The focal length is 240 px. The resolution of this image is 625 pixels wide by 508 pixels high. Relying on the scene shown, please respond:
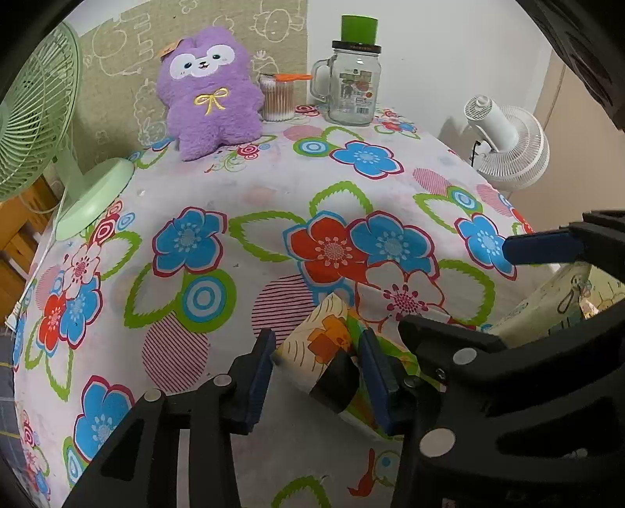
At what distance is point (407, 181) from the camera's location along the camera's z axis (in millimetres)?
240

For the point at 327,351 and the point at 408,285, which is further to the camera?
the point at 408,285

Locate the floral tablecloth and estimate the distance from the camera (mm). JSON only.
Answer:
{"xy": [234, 187], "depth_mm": 225}

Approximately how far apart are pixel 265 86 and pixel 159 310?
33.8 centimetres

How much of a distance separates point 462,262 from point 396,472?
17.0 centimetres

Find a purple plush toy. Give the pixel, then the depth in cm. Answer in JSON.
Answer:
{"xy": [211, 93], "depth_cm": 21.5}

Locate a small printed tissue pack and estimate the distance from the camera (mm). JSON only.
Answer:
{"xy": [326, 344], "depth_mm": 105}

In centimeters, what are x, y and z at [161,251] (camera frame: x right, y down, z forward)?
(-13.4, -1.9, 17.9)

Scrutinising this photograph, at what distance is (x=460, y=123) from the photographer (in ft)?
1.833

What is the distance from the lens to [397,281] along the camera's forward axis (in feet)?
0.556

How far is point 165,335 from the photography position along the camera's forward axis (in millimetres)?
140

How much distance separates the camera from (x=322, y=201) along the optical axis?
214 millimetres

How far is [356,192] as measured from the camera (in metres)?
0.224

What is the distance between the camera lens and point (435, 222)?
0.206 m

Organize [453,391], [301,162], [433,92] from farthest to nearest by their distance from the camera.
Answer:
[433,92] > [301,162] > [453,391]

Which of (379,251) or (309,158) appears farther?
(309,158)

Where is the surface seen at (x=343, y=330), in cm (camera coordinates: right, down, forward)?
(1.3, 2.7, 11.2)

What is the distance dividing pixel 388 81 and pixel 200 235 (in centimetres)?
52.1

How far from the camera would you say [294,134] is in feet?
0.966

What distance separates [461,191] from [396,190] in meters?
0.097
